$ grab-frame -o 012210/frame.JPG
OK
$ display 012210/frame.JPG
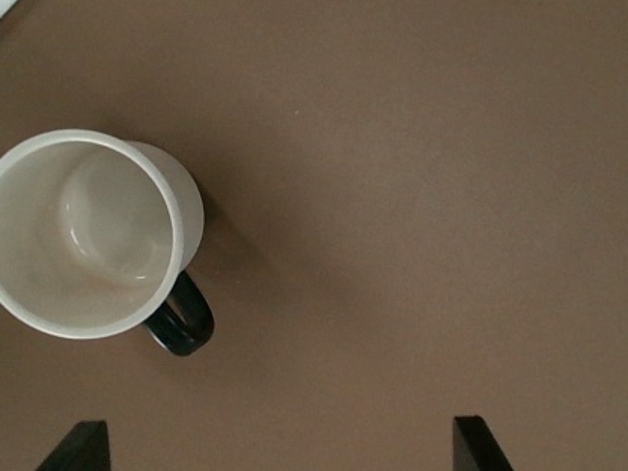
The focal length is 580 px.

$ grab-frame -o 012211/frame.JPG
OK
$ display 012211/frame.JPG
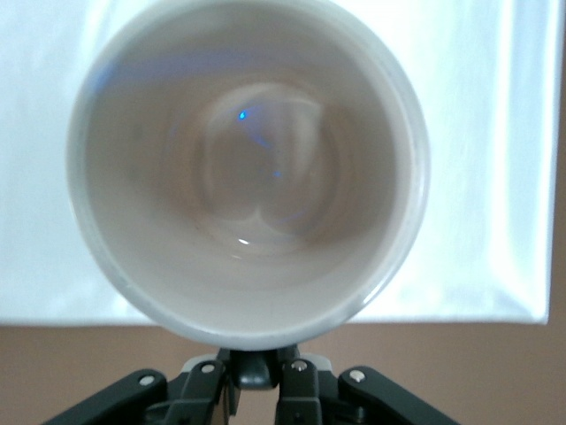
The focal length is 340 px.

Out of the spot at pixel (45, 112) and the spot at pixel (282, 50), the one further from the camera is the spot at pixel (45, 112).
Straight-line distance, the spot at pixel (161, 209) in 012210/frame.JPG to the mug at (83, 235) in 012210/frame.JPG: 50 millimeters.
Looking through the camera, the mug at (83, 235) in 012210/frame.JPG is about 350 millimeters away.
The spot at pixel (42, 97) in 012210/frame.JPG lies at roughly 338 millimeters from the camera.
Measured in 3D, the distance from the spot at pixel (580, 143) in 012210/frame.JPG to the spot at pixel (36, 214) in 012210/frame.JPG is 318 millimeters.
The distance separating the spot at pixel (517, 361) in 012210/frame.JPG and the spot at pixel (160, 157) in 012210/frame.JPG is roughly 248 millimeters.
